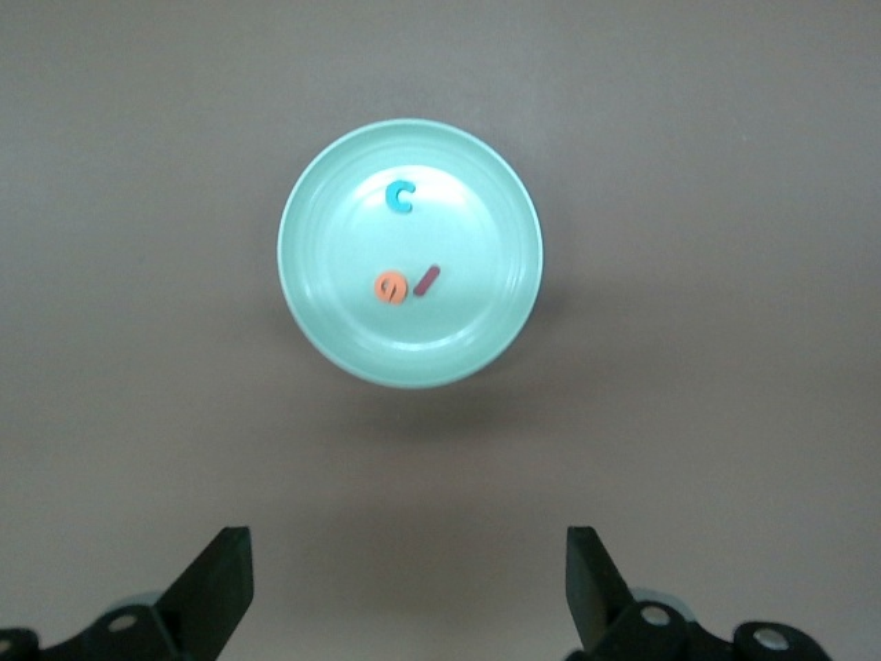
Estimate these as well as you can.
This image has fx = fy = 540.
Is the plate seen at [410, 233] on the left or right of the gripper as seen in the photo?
Left.

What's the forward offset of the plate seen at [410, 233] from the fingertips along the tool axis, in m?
0.259 m.

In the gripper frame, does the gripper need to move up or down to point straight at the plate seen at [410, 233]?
Up.

